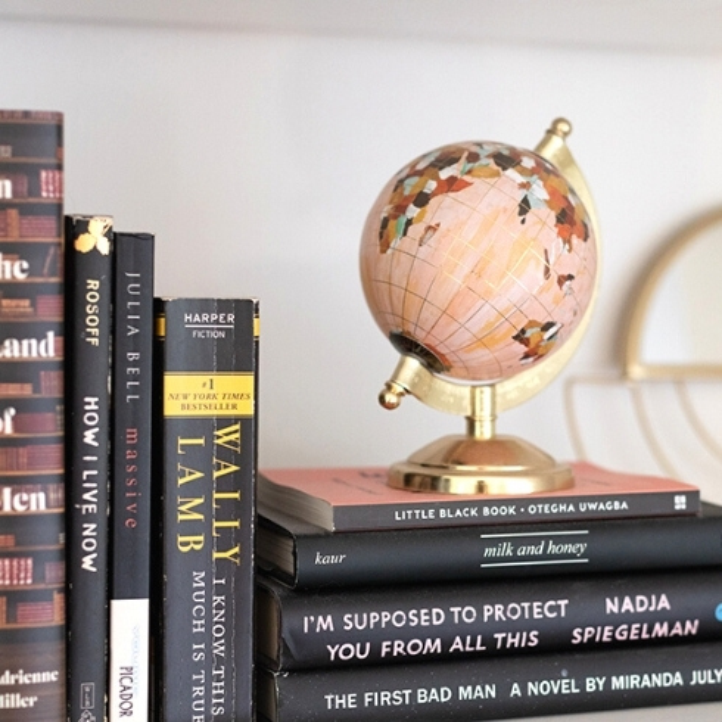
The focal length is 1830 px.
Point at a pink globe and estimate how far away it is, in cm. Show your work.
Location: (479, 260)
Edge pixels: (470, 380), (485, 142)
Apparent size = sqrt((485 - 470)^2 + (380 - 142)^2) = 238 px
Physical size ≈ 11.8 cm
Distance from the camera = focal length * physical size / apparent size = 1830 * 11.8 / 238 = 90.7 cm
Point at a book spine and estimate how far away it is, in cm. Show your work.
Location: (510, 512)
Edge pixels: (333, 517), (699, 503)
Apparent size = sqrt((699 - 333)^2 + (517 - 503)^2) = 366 px
Physical size ≈ 17.7 cm
Distance from the camera = focal length * physical size / apparent size = 1830 * 17.7 / 366 = 88.5 cm
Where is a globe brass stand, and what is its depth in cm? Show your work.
Location: (488, 400)
Edge pixels: (456, 491), (570, 128)
Apparent size = sqrt((570 - 456)^2 + (491 - 128)^2) = 380 px
Physical size ≈ 19.5 cm
Distance from the camera = focal length * physical size / apparent size = 1830 * 19.5 / 380 = 93.9 cm
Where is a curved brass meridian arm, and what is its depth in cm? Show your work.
Location: (520, 383)
Edge pixels: (456, 413), (570, 124)
Apparent size = sqrt((570 - 456)^2 + (413 - 124)^2) = 311 px
Physical size ≈ 16.4 cm
Distance from the camera = focal length * physical size / apparent size = 1830 * 16.4 / 311 = 96.5 cm
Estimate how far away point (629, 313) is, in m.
1.141
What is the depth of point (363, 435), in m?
1.105
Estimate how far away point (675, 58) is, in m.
1.149
